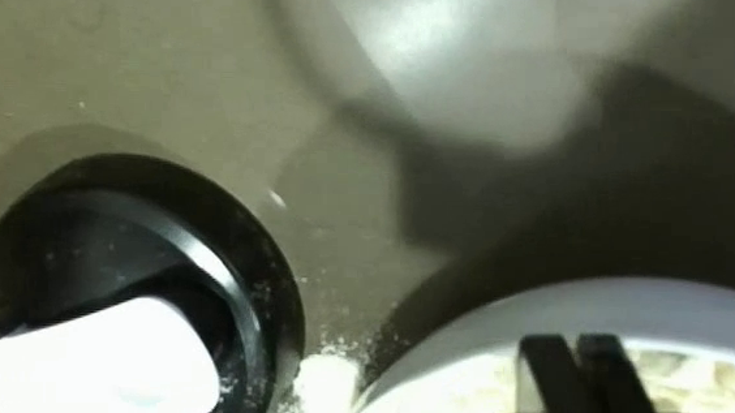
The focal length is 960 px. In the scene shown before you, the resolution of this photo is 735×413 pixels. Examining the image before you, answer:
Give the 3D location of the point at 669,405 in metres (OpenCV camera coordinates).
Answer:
(0.058, 0.038, 0.179)

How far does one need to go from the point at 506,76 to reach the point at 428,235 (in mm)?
48

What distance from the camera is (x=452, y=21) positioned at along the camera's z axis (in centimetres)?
23.0

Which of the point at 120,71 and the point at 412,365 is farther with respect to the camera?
the point at 120,71

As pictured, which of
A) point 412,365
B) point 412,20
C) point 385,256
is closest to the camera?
point 412,365

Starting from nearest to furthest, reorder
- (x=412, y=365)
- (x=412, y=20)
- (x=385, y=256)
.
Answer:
(x=412, y=365) → (x=412, y=20) → (x=385, y=256)

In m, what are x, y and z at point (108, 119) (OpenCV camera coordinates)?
(-0.071, -0.023, 0.270)

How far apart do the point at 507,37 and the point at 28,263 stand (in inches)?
5.60

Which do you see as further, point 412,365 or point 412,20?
point 412,20

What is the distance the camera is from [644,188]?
231 mm

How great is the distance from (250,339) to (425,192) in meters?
0.06

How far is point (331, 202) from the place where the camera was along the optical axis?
0.26m

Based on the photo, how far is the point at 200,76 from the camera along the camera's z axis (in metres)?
0.26

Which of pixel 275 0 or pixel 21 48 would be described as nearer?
pixel 275 0

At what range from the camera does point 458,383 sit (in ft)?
0.62

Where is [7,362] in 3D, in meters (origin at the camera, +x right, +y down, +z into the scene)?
(-0.094, 0.041, 0.252)

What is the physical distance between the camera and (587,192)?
235 millimetres

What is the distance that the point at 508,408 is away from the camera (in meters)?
0.19

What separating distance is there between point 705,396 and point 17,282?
0.611ft

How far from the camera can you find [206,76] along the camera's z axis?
256 mm

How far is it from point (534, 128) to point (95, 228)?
117 millimetres

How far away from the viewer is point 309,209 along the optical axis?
0.859 ft

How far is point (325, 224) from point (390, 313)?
3.1cm
